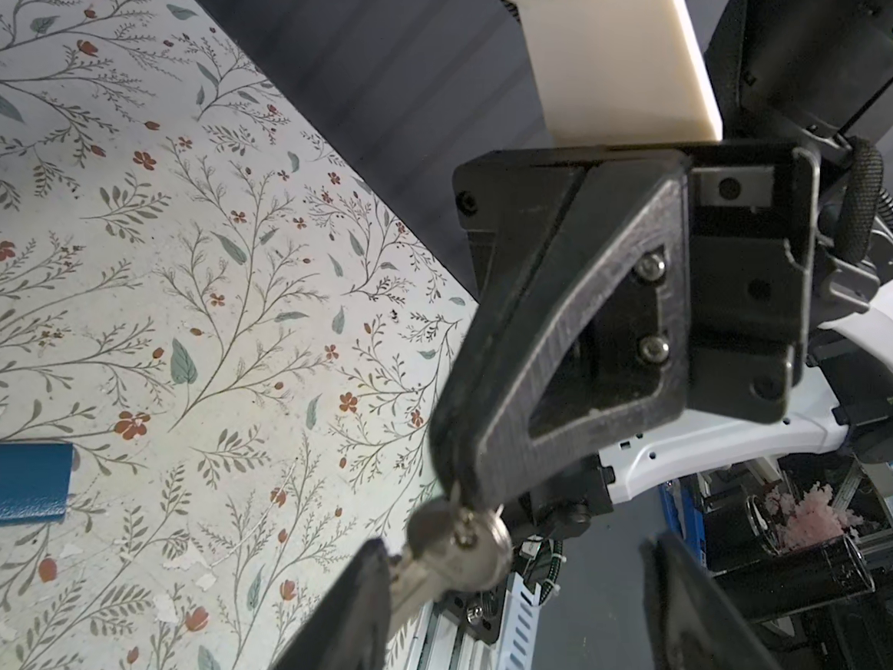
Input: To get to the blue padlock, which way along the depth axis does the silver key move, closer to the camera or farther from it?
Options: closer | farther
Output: farther
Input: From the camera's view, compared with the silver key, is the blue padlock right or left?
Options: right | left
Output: left
